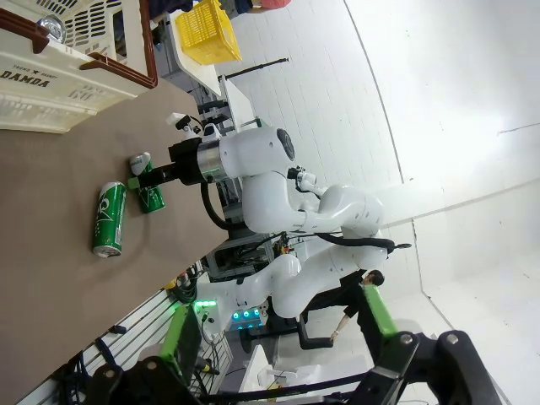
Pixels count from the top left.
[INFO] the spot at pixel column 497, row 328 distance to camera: 212.7 cm.
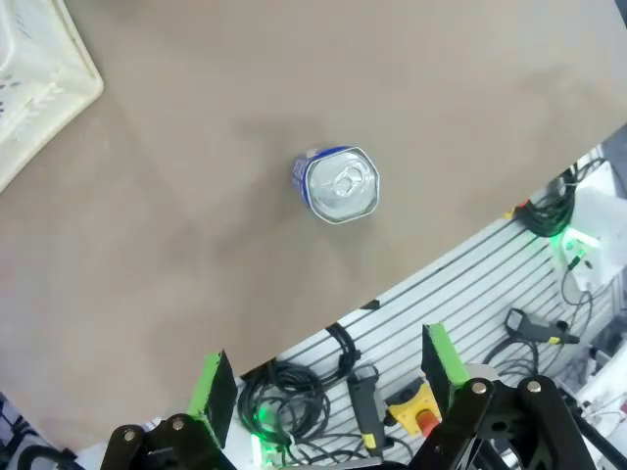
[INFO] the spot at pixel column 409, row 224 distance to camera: 40.5 cm.
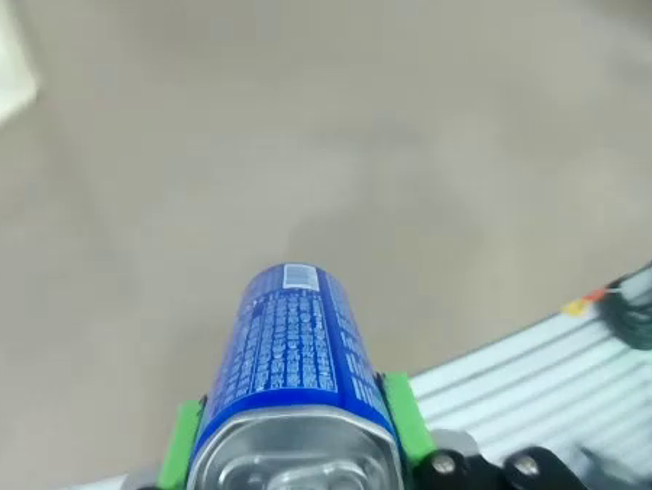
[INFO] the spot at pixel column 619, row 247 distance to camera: 46.9 cm.
